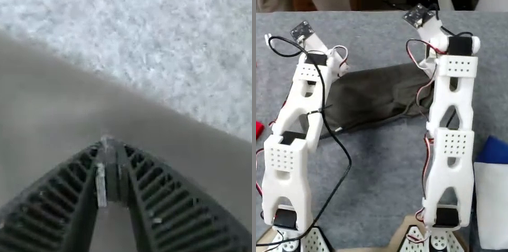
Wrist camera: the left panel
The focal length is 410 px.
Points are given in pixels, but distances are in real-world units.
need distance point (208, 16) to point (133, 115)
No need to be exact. around 2in
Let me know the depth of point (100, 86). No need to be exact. around 6in
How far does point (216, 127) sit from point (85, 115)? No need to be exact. around 2in
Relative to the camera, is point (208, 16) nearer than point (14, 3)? nope
